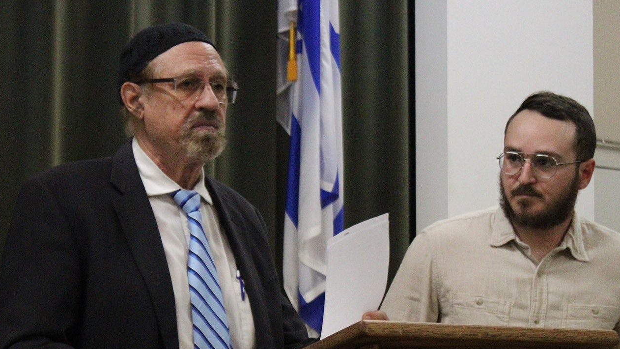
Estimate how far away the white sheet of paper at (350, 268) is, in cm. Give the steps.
Opposite edges: (388, 213), (320, 338)
Real size ≈ 24.3 cm
Size in pixels = √((388 − 320)² + (338 − 213)²) = 142 px
Focal length ≈ 2290 px
Depth = focal length × real size ÷ size in pixels = 2290 × 24.3 ÷ 142 = 391.9 cm
